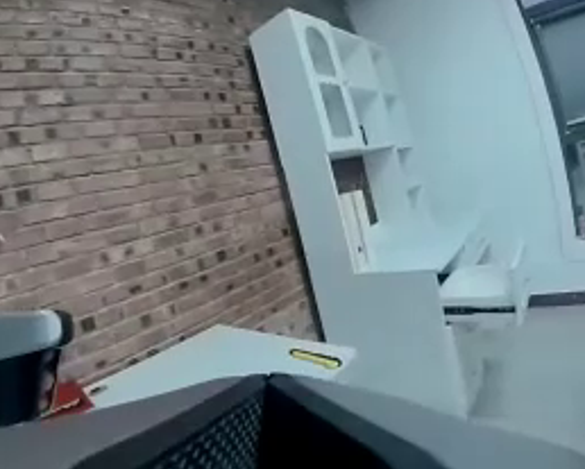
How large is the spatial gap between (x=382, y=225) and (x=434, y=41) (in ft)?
4.256

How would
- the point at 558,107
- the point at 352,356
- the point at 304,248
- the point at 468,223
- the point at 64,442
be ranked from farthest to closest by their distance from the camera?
the point at 558,107
the point at 468,223
the point at 304,248
the point at 352,356
the point at 64,442

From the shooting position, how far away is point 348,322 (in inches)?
58.76

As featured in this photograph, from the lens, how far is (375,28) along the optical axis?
2.212 m

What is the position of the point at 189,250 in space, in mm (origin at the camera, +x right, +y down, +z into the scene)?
(-372, 60, 1203)

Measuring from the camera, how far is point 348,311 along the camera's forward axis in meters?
1.481

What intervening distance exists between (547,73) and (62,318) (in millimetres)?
2691

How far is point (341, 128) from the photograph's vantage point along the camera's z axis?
59.64 inches

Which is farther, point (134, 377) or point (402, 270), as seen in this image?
point (402, 270)

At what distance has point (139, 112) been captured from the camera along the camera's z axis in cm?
109.5

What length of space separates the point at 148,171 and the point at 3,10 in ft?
2.400

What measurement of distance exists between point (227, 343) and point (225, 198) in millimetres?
578

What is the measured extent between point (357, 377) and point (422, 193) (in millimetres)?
1269

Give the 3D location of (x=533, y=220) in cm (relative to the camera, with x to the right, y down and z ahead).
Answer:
(153.9, -6.7, 194.4)

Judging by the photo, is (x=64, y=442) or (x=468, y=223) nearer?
(x=64, y=442)

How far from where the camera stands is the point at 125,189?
1044 millimetres

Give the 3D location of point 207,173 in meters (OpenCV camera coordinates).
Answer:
(-0.331, -0.237, 1.289)

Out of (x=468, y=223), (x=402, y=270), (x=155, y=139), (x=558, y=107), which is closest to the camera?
(x=155, y=139)

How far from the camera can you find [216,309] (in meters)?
1.265

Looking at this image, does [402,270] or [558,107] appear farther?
[558,107]

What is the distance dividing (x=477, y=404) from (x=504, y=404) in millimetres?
123

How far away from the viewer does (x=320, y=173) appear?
1388 millimetres

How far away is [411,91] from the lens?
7.186 feet
